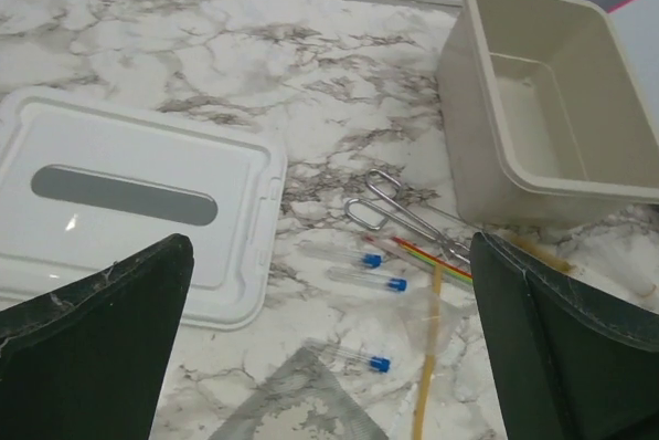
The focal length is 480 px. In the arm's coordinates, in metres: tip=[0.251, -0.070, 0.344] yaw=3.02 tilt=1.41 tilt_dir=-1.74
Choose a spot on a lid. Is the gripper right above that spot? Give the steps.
Lid: pixel (93, 177)
Where the gripper would land: (240, 389)
Error right in the picture ~ -0.163 m
Error up in the picture ~ 0.183 m
Picture right, in the arm's axes = (cos(yaw), sin(yaw)) = (cos(3.02), sin(3.02)) = (-0.993, 0.121)
Picture up, in the arm's axes = (-sin(yaw), cos(yaw)) = (-0.121, -0.993)
Move = error right * picture right + error up * picture up = -0.163 * (-0.993, 0.121) + 0.183 * (-0.121, -0.993) = (0.140, -0.201) m
Goal = tip + move = (0.251, -0.070) + (0.140, -0.201) = (0.391, -0.271) m
Distance to move = sqrt(0.140**2 + (-0.201)**2) = 0.245 m
Lined up (within 0.02 m)? 0.245 >= 0.02, so no
